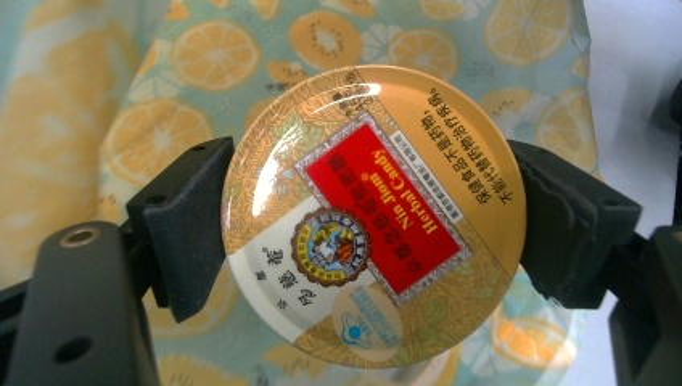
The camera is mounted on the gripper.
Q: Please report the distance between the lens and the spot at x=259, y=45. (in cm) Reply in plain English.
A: Looks like 21.4 centimetres.
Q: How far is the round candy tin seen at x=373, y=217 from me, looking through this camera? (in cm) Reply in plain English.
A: Estimated at 7.3 centimetres.
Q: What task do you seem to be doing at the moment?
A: Gripping a round candy tin
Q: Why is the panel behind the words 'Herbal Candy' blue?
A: It isn't blue; the panel behind those words is red.
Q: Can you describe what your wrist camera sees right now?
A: A round, mostly gold tin of Nin Jiom Herbal Candy is between my two black gripper fingers, with a red label panel and Chinese writing on its lid. Below it is a pale blue-green surface printed with orange slices and other fruit, and there is a plain whitish area off to the right.
